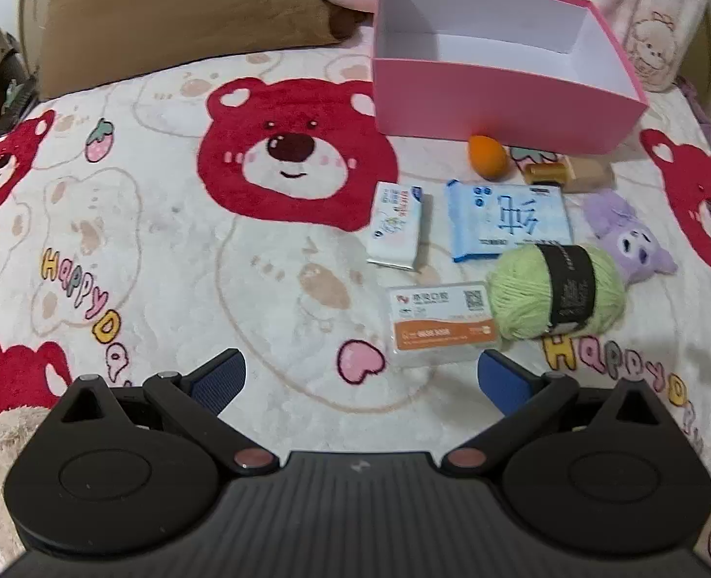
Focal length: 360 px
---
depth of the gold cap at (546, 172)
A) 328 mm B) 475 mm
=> A) 328 mm
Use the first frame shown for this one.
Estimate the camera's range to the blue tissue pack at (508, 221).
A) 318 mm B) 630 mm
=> A) 318 mm
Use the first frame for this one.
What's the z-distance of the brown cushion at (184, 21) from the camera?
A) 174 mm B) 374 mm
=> B) 374 mm
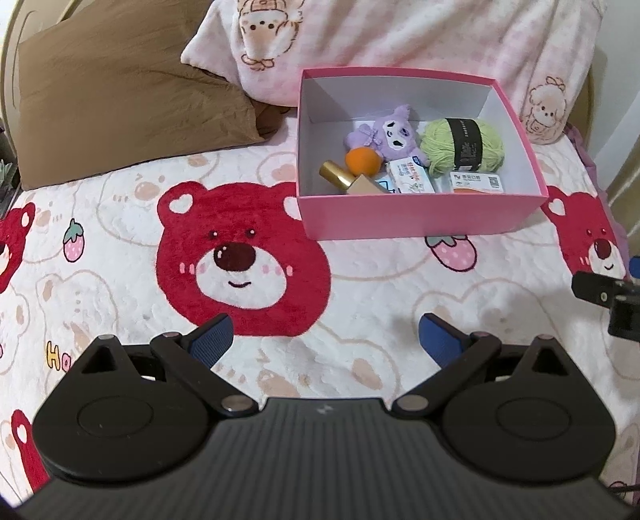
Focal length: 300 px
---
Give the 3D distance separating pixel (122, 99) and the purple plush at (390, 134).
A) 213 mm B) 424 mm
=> B) 424 mm
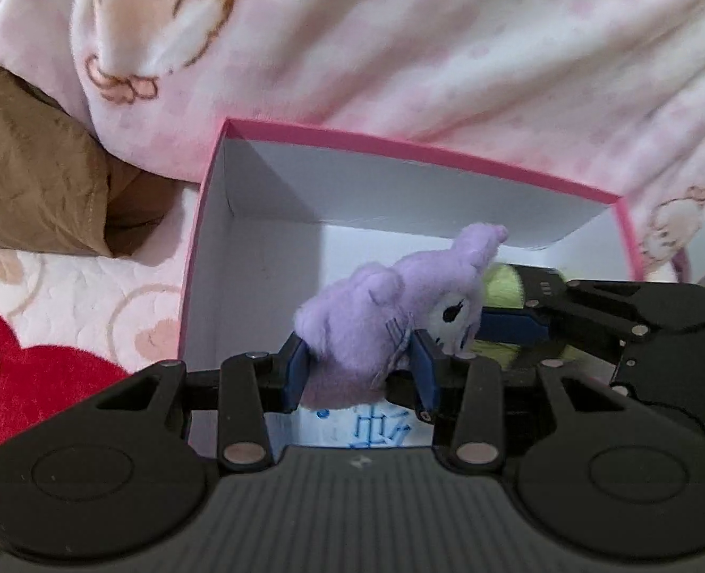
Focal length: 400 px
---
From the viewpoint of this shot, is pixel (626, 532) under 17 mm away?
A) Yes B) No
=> B) No
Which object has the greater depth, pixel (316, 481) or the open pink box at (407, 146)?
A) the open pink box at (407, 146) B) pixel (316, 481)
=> A) the open pink box at (407, 146)
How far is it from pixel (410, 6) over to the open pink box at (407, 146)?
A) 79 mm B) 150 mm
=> A) 79 mm
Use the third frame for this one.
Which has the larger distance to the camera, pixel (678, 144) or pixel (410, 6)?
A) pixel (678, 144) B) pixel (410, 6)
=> A) pixel (678, 144)
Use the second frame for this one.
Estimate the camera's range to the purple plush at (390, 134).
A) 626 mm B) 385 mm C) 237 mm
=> B) 385 mm
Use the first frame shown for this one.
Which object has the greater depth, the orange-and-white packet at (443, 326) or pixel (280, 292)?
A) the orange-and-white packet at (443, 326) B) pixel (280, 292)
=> B) pixel (280, 292)
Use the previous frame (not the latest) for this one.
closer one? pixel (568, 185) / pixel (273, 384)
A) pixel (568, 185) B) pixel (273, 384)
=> B) pixel (273, 384)
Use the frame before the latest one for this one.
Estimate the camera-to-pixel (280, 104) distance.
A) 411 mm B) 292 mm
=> A) 411 mm
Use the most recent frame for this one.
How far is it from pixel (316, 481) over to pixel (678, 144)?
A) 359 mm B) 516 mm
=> A) 359 mm
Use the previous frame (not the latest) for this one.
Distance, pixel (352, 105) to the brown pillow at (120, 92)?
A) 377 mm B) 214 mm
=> A) 377 mm
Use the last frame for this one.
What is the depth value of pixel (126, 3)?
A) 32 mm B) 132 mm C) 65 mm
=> B) 132 mm
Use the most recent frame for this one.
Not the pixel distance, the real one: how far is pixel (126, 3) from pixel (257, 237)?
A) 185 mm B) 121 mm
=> A) 185 mm
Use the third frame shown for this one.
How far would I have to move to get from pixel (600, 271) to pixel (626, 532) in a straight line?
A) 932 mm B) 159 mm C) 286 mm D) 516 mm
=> C) 286 mm
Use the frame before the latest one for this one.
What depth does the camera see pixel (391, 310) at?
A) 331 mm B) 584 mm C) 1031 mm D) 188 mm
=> A) 331 mm
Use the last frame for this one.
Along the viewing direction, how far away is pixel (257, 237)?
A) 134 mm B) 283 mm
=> B) 283 mm
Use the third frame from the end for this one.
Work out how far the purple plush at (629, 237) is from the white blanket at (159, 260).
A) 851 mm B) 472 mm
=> B) 472 mm
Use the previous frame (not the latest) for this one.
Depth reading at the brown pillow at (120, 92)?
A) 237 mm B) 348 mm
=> B) 348 mm
